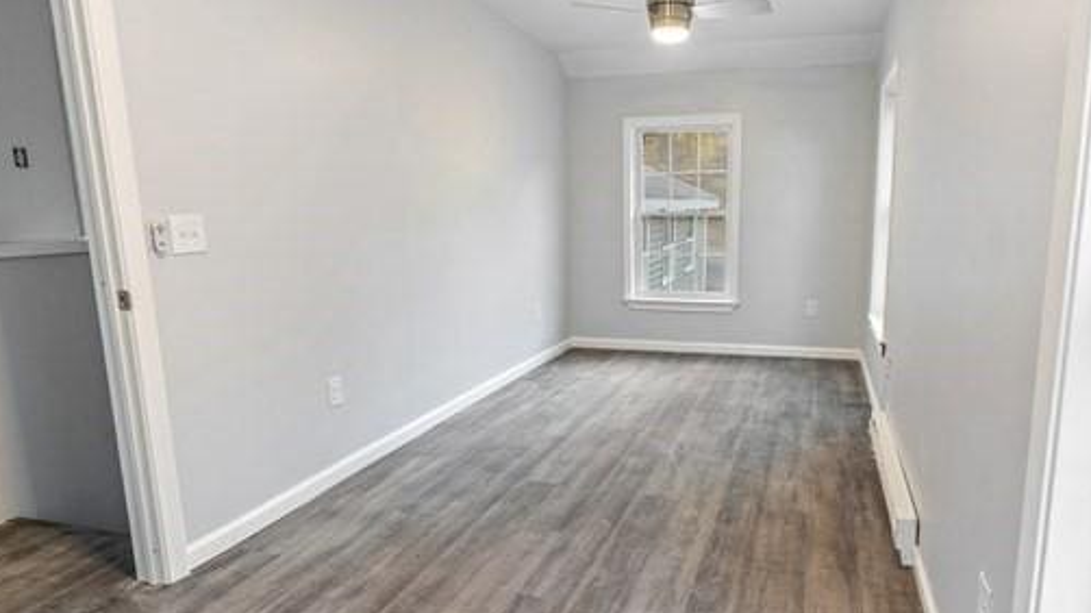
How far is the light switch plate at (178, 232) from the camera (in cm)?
210.5
